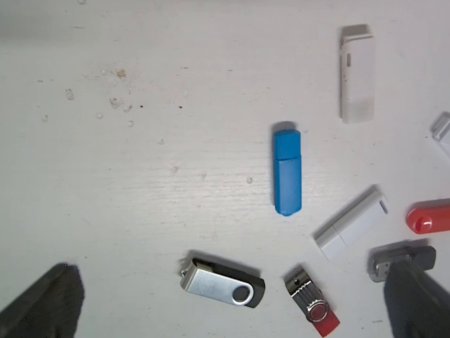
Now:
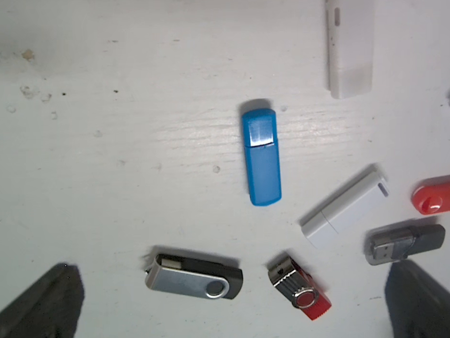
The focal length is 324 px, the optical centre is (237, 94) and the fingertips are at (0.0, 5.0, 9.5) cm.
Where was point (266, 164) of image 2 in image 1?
[290, 177]
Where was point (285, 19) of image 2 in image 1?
[308, 59]
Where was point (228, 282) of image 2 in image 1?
[252, 289]
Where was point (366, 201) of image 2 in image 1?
[370, 217]
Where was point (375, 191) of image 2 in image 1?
[377, 208]
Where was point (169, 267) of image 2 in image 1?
[204, 269]
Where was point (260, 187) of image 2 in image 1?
[284, 198]
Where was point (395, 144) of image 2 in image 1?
[391, 168]
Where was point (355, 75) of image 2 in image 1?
[361, 106]
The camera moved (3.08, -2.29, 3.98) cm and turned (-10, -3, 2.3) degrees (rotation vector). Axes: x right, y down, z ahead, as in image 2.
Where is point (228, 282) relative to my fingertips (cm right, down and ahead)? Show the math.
Match in image 1: (252, 289)
Lens distortion: small
With the camera's turn undone = (252, 289) rotated by (10, 3, -2.3) degrees = (273, 218)
Shift in y = 218 − 282 = -64 px
Pixels from centre = 218 − 94 = 124 px
Depth = (focal length × move down − pixels from centre × move ahead) ÷ shift = (324 × (-2.29) − 124 × 3.98) ÷ (-64) = (-741.96 − 493.52) ÷ (-64) = -1235.48 ÷ (-64) = 19.3 cm
Right of the camera ≈ -0.6 cm
Down from the camera ≈ 10.5 cm
From the fingertips = (right, down, depth) − fingertips = (-0.6, 10.5, 19.3) − (0.0, 5.0, 9.5) = (-0.6, 5.5, 9.8) cm
If I closed now, would that point be between the fingertips? no
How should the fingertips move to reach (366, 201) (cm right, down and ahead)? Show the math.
Match in image 1: (370, 217)
Lens distortion: small
With the camera's turn undone = (370, 217) rotated by (10, 3, -2.3) degrees = (387, 152)
Shift in y = 152 − 201 = -49 px
Pixels from centre = 152 − 94 = 58 px
Depth = (focal length × move down − pixels from centre × move ahead) ÷ shift = (324 × (-2.29) − 58 × 3.98) ÷ (-49) = (-741.96 − 230.84) ÷ (-49) = -972.8 ÷ (-49) = 19.9 cm
Right of the camera ≈ 7.9 cm
Down from the camera ≈ 6.1 cm
From the fingertips = (right, down, depth) − fingertips = (7.9, 6.1, 19.9) − (0.0, 5.0, 9.5) = (7.9, 1.1, 10.4) cm
If I closed now, would that point be between the fingertips? no
